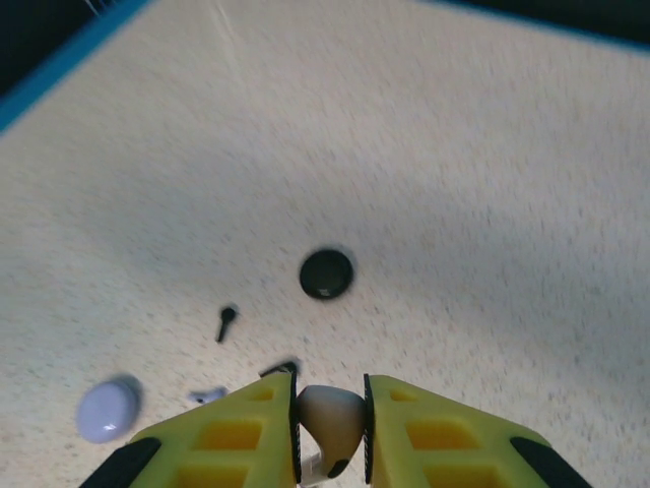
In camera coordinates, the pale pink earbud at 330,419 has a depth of 83 mm.
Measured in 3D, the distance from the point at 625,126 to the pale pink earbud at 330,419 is 450 mm.
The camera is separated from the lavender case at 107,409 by 329 mm.
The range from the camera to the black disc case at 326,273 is 349 mm.
